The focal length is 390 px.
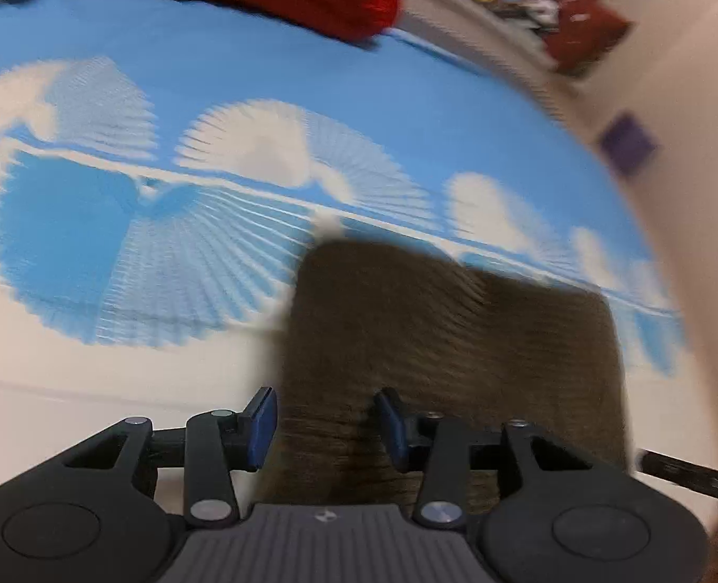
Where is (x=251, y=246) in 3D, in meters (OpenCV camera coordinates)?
(-0.077, -0.033, 0.276)

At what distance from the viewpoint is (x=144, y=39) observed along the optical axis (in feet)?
1.146

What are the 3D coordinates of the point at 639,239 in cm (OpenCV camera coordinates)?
(77.6, -14.6, 87.1)

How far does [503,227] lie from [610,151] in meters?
1.091

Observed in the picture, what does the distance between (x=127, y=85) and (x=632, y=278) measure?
91.3 cm

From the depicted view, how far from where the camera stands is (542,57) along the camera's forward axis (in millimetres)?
1121

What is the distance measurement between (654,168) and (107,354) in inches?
66.46

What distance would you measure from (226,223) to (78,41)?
336 millimetres

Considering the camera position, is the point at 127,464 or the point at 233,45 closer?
the point at 127,464

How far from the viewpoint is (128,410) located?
17.7 cm

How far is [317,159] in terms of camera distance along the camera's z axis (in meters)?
0.368

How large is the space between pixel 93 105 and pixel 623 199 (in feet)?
4.070

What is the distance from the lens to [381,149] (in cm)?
43.3

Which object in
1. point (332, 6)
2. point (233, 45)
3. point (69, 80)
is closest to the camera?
point (69, 80)

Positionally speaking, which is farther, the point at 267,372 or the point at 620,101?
the point at 620,101

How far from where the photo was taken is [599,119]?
118.7cm

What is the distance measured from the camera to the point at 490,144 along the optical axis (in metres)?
0.620

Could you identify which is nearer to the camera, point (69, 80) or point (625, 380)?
point (69, 80)

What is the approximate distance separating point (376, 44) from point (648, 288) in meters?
0.795

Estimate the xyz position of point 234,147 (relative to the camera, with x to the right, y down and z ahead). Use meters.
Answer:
(-0.109, -0.129, 0.321)

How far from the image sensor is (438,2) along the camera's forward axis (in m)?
0.962

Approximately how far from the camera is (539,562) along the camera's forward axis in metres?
0.044

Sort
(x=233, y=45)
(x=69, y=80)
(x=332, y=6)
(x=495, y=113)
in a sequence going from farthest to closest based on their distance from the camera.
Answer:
(x=495, y=113) → (x=332, y=6) → (x=233, y=45) → (x=69, y=80)
